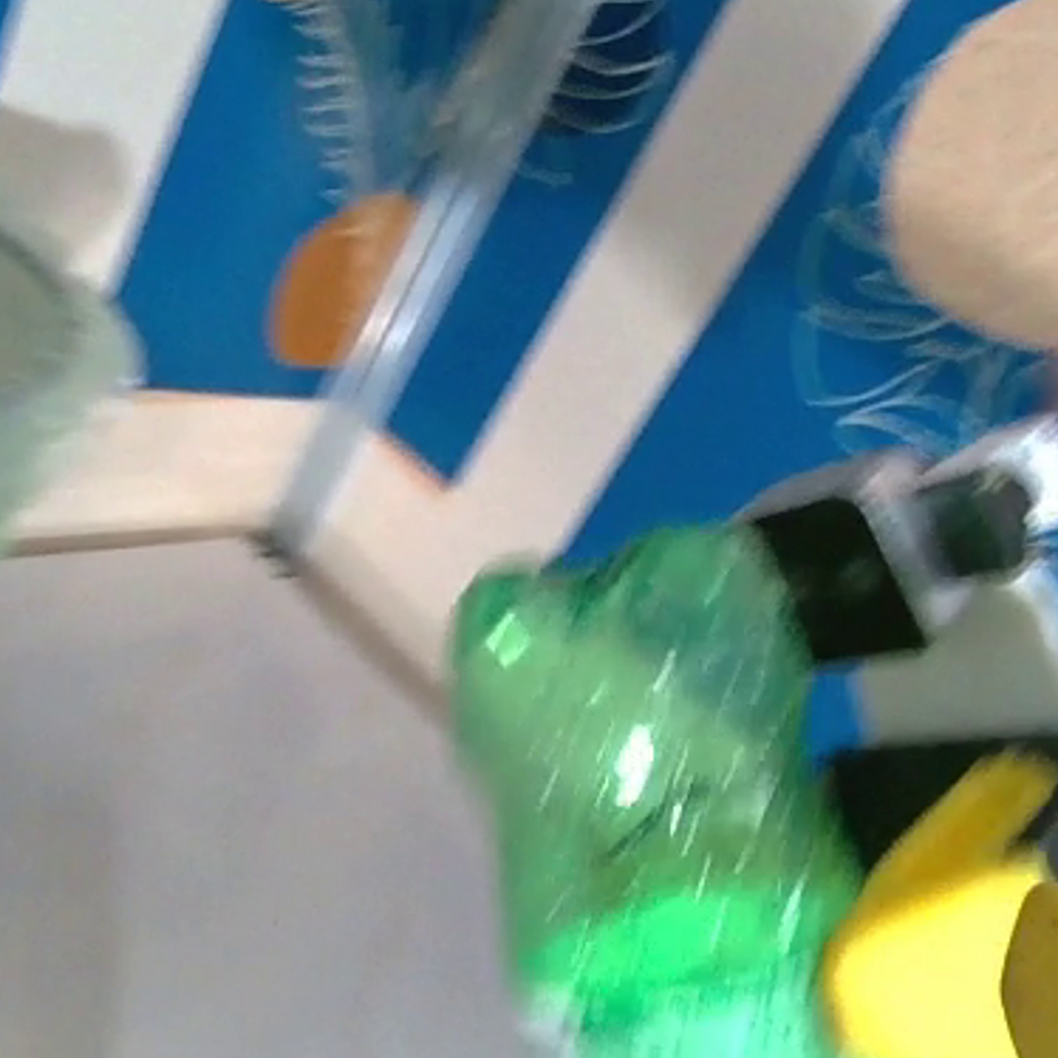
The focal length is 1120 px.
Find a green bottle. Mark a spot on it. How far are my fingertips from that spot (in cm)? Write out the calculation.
Where the fingertips would meet: at (447, 947), depth ≈ 9.4 cm
Green bottle: at (683, 875), depth ≈ 16.5 cm
Ahead = object depth − fingertip depth = 16.5 − 9.4 = 7.1 cm
Right of the fingertips ≈ 3.6 cm
Down from the fingertips ≈ 1.6 cm
Distance = √(ahead² + right² + down²) = √(7.1² + 3.6² + 1.6²) = 8.1 cm
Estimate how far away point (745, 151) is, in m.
0.777
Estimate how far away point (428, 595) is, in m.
0.959
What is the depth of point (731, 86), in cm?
77.9
